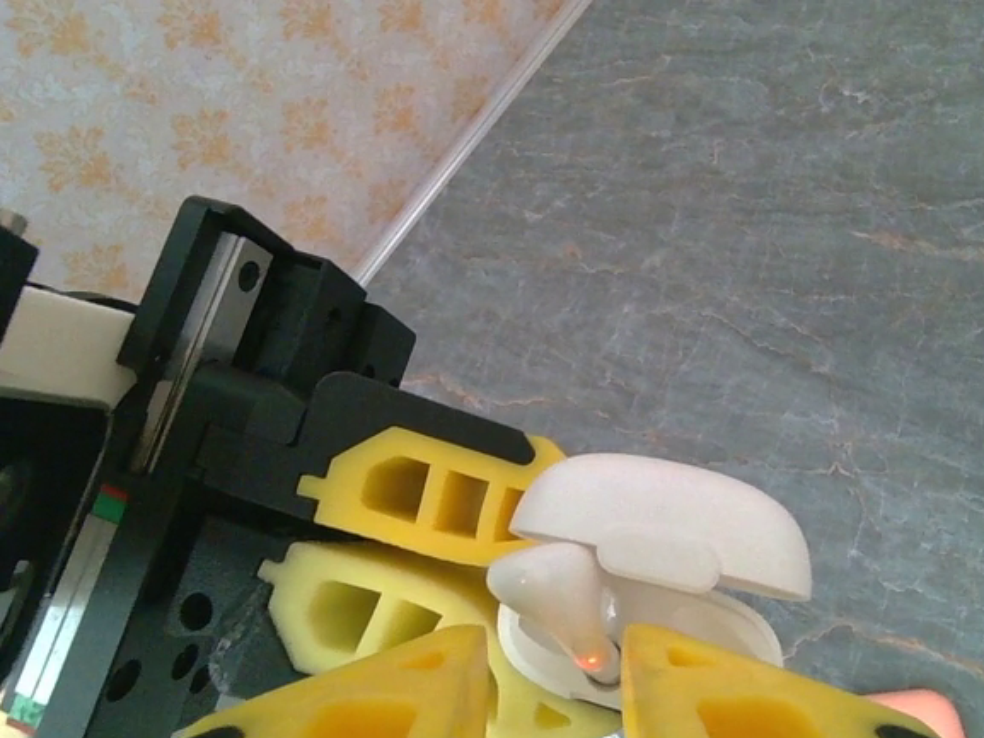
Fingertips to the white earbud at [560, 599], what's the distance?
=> 0.8 cm
